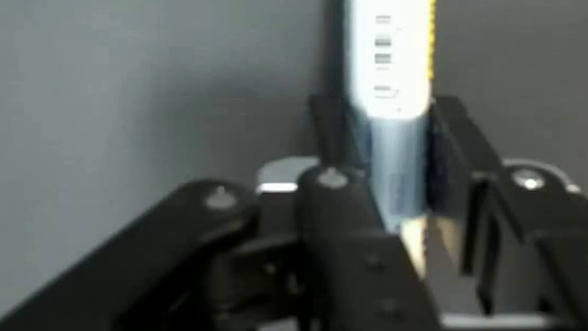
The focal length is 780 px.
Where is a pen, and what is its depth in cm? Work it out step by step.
Location: (389, 14)
Edge pixels: (341, 62), (433, 65)
Span in pixels = sqrt((433 - 341)**2 + (65 - 62)**2) = 92 px
True span ~ 1.9 cm
Distance from the camera = focal length * true span / span in pixels = 780 * 1.9 / 92 = 16.1 cm
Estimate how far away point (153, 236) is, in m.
0.111
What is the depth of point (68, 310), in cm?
9.5
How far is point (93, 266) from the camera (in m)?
0.104
